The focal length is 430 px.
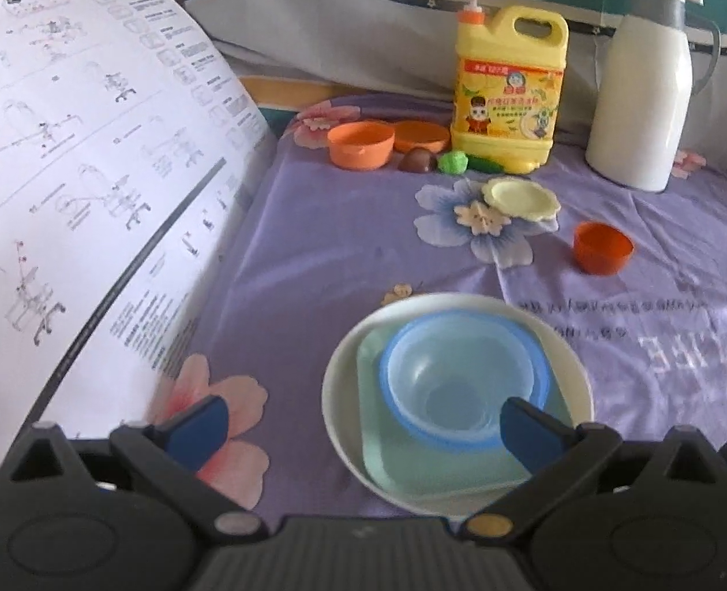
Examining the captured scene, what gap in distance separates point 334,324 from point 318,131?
40.1 cm

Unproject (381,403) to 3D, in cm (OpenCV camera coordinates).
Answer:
(1.3, 7.5, 29.2)

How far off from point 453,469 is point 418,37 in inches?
24.00

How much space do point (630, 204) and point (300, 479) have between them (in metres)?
0.529

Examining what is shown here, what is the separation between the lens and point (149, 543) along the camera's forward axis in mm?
51

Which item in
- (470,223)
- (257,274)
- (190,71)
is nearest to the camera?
(257,274)

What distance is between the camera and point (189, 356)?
1.140ft

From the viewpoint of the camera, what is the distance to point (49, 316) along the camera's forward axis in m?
0.274

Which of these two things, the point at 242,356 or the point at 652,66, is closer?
the point at 242,356

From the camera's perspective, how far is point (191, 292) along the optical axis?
1.350 ft

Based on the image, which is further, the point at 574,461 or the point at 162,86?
the point at 162,86

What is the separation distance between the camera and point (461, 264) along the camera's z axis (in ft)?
1.358

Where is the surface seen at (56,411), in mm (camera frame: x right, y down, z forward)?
(-230, 87, 253)

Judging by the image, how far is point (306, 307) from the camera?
1.244 ft

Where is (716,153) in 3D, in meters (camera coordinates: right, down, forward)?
(0.688, -0.276, 0.587)

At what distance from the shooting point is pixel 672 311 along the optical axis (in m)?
0.353

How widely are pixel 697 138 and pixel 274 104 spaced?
794 millimetres

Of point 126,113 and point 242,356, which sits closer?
point 242,356

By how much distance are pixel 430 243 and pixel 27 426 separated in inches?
15.93

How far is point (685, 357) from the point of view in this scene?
312mm

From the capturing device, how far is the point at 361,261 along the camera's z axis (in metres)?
0.422

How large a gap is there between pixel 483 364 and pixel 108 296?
313mm

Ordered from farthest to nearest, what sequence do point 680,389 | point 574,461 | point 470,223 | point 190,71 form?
point 190,71 > point 470,223 > point 680,389 > point 574,461
